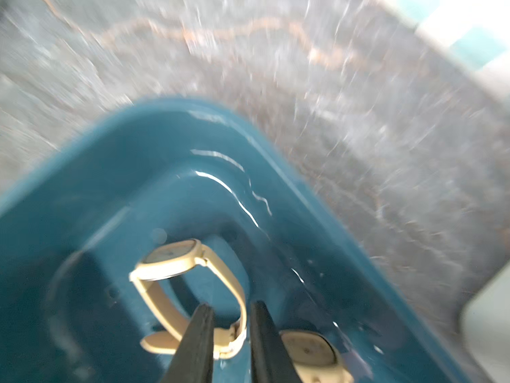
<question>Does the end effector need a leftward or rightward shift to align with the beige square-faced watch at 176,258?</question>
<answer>Left</answer>
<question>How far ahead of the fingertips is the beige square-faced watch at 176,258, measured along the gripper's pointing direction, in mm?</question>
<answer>28 mm</answer>
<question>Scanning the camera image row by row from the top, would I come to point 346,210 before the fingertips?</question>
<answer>Yes</answer>
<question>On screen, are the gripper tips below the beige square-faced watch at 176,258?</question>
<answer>Yes</answer>
